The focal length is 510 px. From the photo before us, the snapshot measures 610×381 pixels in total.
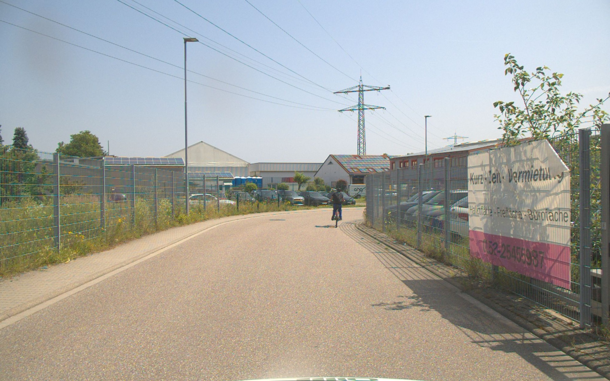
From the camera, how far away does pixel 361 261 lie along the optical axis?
10.8 metres

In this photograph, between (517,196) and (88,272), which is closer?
(517,196)

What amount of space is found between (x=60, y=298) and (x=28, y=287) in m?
0.76

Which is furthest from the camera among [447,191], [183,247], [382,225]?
[382,225]

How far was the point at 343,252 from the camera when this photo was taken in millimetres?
12469

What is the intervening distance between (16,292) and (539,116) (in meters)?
7.87

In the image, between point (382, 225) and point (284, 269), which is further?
point (382, 225)

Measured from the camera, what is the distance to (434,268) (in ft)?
32.8

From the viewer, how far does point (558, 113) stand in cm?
772

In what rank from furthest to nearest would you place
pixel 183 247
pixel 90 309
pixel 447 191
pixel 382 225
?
1. pixel 382 225
2. pixel 183 247
3. pixel 447 191
4. pixel 90 309

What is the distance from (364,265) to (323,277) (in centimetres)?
174

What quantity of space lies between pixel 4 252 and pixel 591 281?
9.63 m

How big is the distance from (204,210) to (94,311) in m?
19.1

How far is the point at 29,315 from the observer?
6.01 meters

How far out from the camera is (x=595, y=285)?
5527 mm

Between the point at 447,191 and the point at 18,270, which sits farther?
the point at 447,191

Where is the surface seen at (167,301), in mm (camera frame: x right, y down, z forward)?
(-1904, 1460, 6869)

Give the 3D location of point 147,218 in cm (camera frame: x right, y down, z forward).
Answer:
(-514, 96, 1623)

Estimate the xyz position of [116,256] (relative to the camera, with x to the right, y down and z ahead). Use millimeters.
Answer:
(-4190, 1420, 11096)

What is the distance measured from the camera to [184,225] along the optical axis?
65.9 feet

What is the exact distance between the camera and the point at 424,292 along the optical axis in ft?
25.3

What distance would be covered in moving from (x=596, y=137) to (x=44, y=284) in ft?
25.4

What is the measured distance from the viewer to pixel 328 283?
826 centimetres
